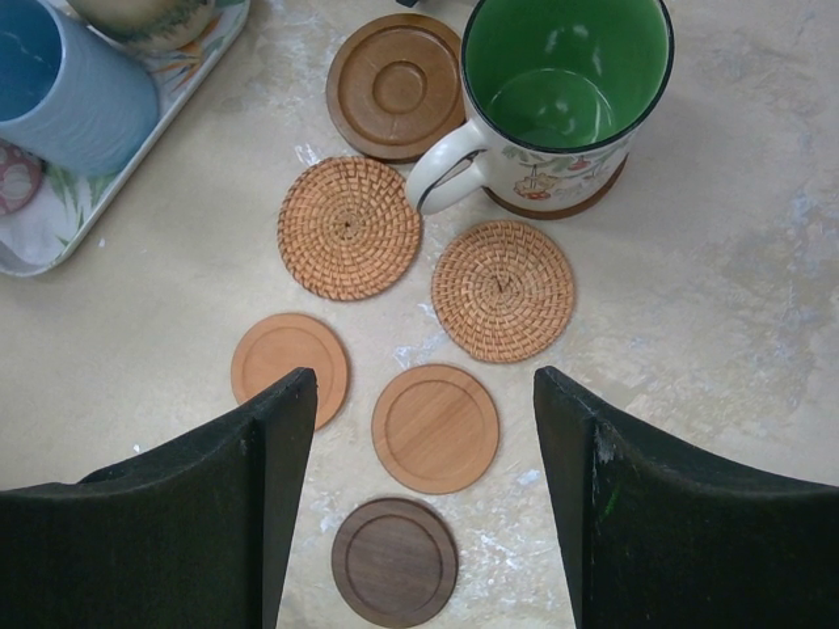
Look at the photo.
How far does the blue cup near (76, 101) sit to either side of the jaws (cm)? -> 22.8 cm to the left
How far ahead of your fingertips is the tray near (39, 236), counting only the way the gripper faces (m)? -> ~0.229 m
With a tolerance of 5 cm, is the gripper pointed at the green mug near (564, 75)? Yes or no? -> no
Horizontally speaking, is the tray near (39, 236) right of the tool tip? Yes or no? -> no
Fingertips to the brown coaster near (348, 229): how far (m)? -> ~0.248 m
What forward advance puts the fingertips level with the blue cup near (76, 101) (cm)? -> ~23.8 cm
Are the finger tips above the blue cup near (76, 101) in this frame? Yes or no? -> no
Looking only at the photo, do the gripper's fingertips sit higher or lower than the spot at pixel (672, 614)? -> higher
